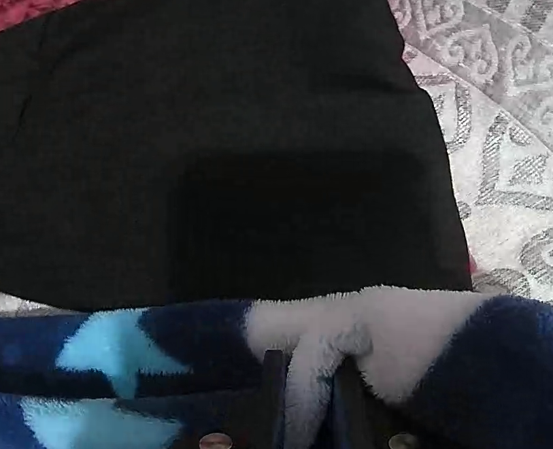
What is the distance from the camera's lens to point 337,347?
10.2cm

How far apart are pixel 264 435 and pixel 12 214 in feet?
0.535

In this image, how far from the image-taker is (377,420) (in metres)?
0.082

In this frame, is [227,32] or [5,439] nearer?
[5,439]

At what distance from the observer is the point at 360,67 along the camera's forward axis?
0.575ft

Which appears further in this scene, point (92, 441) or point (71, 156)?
point (71, 156)

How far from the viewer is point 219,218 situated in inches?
6.00

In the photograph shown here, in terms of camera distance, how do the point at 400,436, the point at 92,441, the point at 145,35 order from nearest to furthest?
1. the point at 400,436
2. the point at 92,441
3. the point at 145,35

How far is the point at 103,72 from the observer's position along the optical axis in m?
0.199

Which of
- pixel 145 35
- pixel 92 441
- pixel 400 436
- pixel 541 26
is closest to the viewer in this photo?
pixel 400 436

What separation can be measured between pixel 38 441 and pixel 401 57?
0.215 meters

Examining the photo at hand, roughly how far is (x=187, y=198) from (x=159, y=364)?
0.064 m

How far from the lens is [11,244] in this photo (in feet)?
0.543

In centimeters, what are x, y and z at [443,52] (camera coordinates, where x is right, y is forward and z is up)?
(9.1, 20.8, 9.8)

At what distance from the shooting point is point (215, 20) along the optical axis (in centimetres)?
20.0

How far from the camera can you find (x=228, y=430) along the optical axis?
77mm

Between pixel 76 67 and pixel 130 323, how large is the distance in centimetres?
15.9

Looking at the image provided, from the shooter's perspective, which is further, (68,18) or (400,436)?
(68,18)

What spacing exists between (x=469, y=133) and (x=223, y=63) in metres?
0.119

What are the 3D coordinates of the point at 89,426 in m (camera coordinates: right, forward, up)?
(-0.058, 0.107, -0.059)

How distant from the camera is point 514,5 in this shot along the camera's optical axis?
0.539ft

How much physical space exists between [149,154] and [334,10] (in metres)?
0.115

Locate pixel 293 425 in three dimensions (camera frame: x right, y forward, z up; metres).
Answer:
(0.004, 0.095, -0.049)
